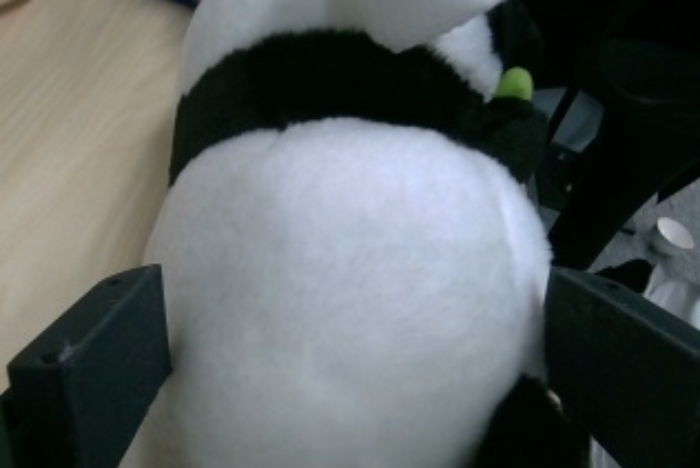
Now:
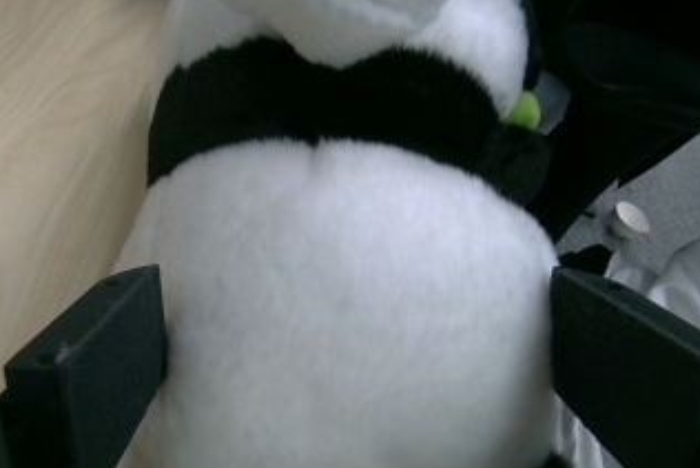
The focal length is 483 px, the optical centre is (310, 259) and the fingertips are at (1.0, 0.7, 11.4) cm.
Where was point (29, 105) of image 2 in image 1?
[89, 134]
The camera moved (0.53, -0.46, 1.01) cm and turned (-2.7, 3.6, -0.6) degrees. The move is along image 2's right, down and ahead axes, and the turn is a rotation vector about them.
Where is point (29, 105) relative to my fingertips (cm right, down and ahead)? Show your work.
In image 1: (89, 134)
Lens distortion: small, but the parallax is too slight for a reliable depth
Depth by eye ≈ 23.7 cm
Right of the camera ≈ -13.9 cm
Down from the camera ≈ -7.7 cm
Offset = (right, down, depth) - fingertips = (-13.9, -7.7, 23.7) - (1.0, 0.7, 11.4) = (-14.9, -8.4, 12.3) cm
Would the fingertips close on that exact spot? no
